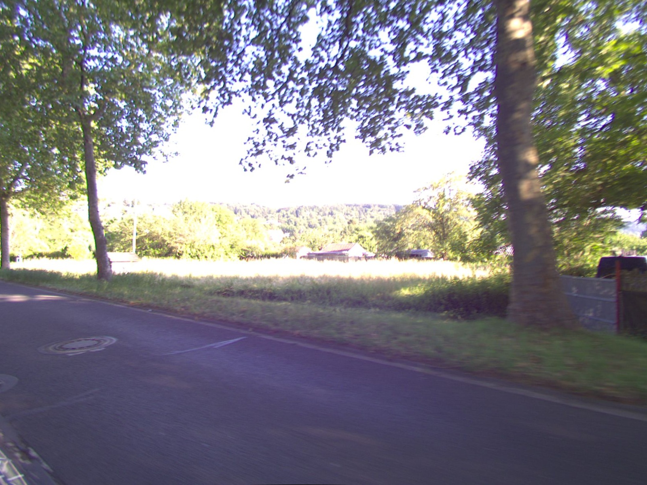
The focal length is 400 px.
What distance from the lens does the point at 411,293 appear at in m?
16.9

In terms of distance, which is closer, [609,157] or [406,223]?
[609,157]

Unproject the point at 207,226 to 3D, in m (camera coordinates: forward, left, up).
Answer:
(60.30, 17.55, 2.29)

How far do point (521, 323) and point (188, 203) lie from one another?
2529 inches

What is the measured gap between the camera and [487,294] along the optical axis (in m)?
15.1

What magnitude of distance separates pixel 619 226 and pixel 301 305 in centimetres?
1118

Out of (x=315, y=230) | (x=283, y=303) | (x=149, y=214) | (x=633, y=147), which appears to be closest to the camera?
(x=633, y=147)

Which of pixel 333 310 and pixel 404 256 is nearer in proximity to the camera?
pixel 333 310

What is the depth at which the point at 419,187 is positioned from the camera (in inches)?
1870

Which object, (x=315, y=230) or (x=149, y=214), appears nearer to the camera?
(x=149, y=214)

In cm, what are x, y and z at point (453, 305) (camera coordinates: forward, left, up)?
(1560, -490, -234)

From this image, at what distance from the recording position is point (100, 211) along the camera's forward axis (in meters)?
15.7

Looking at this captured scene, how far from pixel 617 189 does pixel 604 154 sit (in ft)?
2.86

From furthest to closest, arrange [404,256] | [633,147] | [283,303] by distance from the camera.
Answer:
[404,256], [283,303], [633,147]

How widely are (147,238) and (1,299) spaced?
52207mm

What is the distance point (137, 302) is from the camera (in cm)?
962

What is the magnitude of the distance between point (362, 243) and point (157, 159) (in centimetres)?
5010

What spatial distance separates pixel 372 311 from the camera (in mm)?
15806

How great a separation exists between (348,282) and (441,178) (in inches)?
1288

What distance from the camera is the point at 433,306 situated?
15834mm

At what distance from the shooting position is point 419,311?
15.7 metres

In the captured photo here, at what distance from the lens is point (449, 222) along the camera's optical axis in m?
45.2

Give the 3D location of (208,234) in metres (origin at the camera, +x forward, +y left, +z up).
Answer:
(58.88, 17.12, 1.14)
